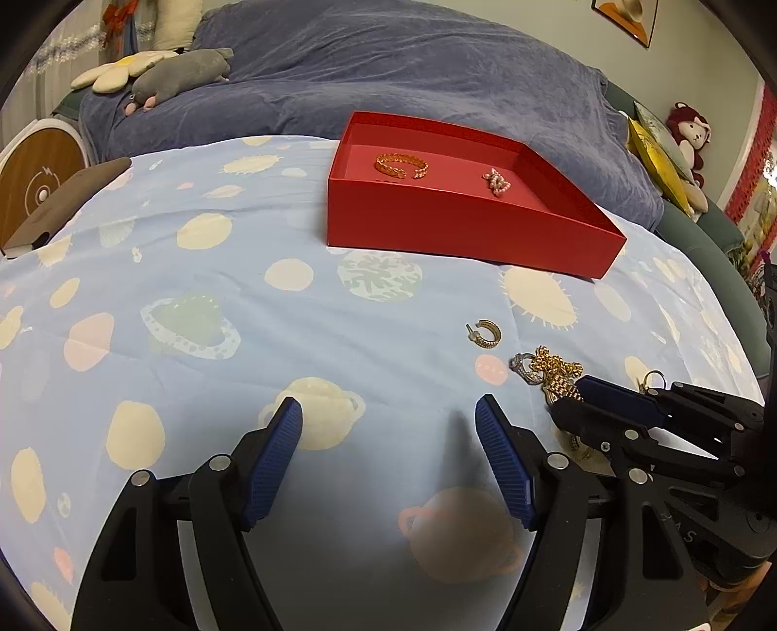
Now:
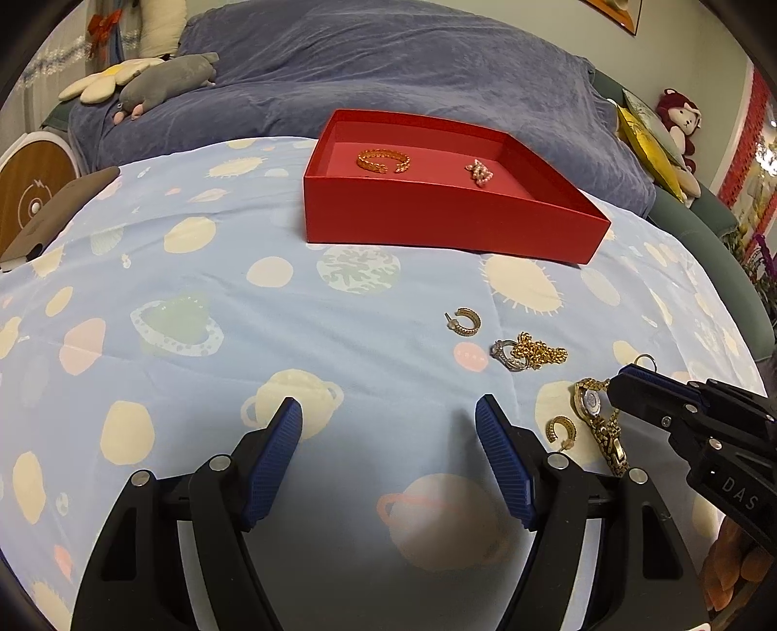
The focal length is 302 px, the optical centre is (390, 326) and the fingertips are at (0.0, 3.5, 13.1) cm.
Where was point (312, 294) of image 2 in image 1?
[331, 300]
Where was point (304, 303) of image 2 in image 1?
[321, 308]
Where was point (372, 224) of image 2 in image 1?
[394, 231]
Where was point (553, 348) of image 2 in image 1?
[569, 363]
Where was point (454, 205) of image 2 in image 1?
[473, 214]
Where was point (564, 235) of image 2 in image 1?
[579, 249]
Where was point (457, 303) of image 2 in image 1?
[478, 314]
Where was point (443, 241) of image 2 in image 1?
[461, 251]
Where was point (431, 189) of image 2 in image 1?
[450, 197]
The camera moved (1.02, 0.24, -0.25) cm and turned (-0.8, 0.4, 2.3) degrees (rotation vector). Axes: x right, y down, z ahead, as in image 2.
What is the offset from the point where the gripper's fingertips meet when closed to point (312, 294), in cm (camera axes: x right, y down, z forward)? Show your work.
Same point in image 1: (331, 300)
Lens distortion: too large to triangulate
Estimated depth ≈ 16.7 cm
Right of the camera = (x - centre x) · depth / focal length = (312 - 390) · 16.7 / 302 = -4.3 cm
Down from the camera = (y - centre y) · depth / focal length = (294 - 326) · 16.7 / 302 = -1.8 cm
Offset = (right, down, depth) - fingertips = (-4.3, -1.8, 16.7) - (0.0, 3.5, 13.1) = (-4.3, -5.3, 3.6) cm
Would closing now pinch that exact spot? no
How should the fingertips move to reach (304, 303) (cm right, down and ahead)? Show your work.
Same point in image 1: (321, 308)
Lens distortion: too large to triangulate
Estimated depth ≈ 16.2 cm
Right of the camera ≈ -4.8 cm
Down from the camera ≈ -1.3 cm
Offset = (right, down, depth) - fingertips = (-4.8, -1.3, 16.2) - (0.0, 3.5, 13.1) = (-4.8, -4.8, 3.1) cm
Would closing now pinch that exact spot? no
